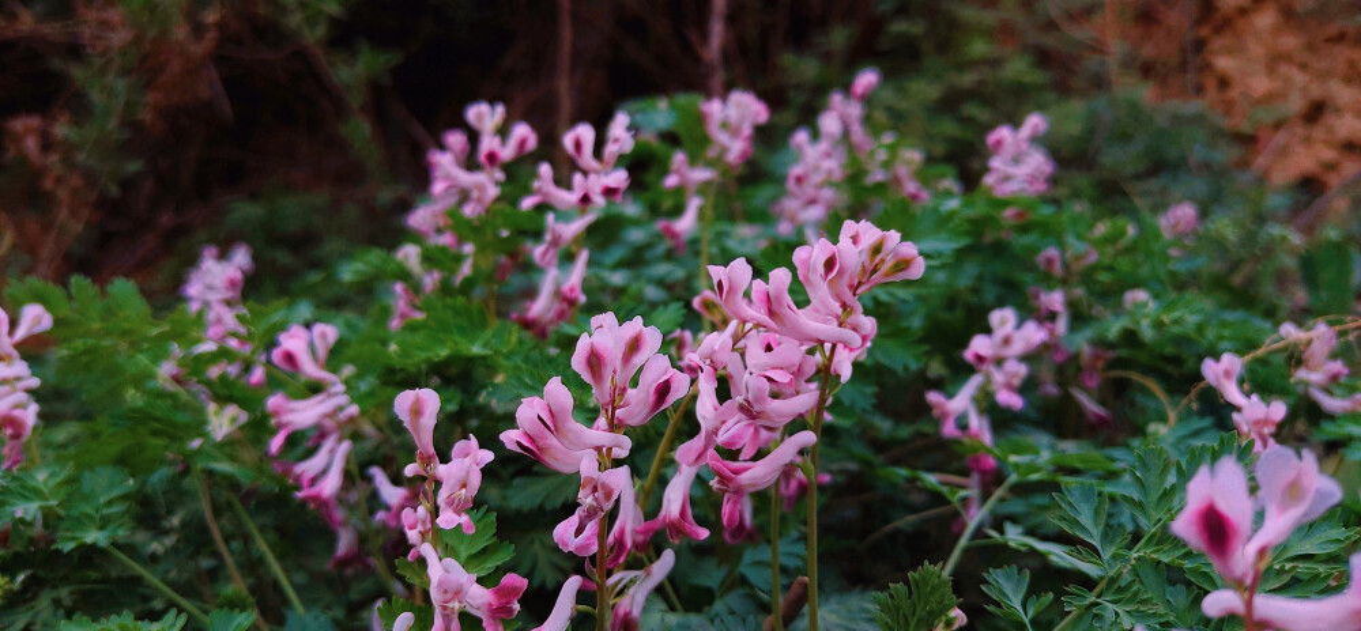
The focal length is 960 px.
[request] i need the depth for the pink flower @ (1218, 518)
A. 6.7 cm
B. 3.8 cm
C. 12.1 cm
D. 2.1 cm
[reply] C. 12.1 cm
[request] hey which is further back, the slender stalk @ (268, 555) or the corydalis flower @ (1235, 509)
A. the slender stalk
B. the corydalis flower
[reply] A. the slender stalk
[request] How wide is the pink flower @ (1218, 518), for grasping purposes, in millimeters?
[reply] 10 mm
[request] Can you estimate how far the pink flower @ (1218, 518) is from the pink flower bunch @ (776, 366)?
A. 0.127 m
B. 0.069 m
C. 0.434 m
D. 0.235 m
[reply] B. 0.069 m
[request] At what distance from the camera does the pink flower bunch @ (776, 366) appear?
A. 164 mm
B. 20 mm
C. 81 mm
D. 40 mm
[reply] A. 164 mm
